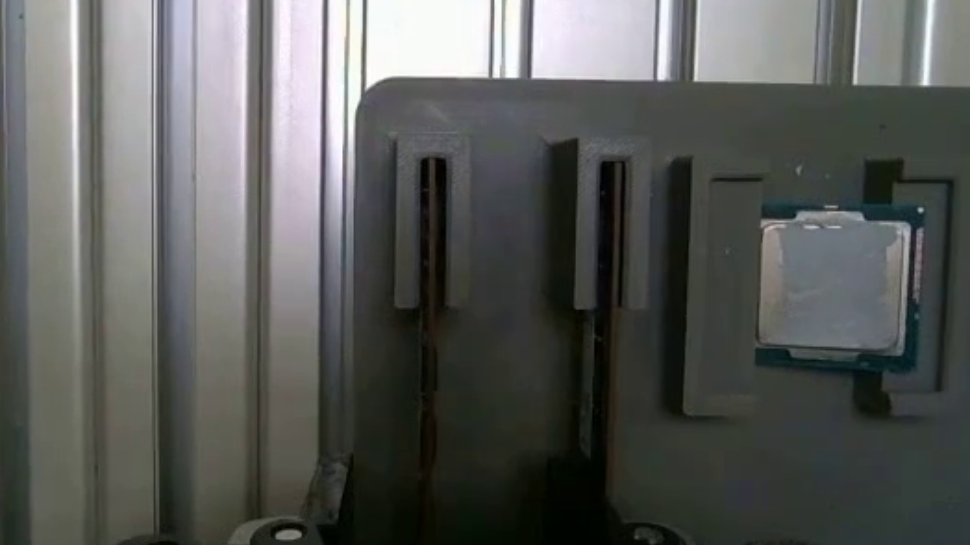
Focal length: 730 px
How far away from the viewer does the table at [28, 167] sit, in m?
roughly 0.172 m
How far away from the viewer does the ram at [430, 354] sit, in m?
roughly 0.168 m
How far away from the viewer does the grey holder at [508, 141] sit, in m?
roughly 0.167 m
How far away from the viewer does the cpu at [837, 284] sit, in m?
roughly 0.162 m
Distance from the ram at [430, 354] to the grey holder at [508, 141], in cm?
roughly 5.2 cm
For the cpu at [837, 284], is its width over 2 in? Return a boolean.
false
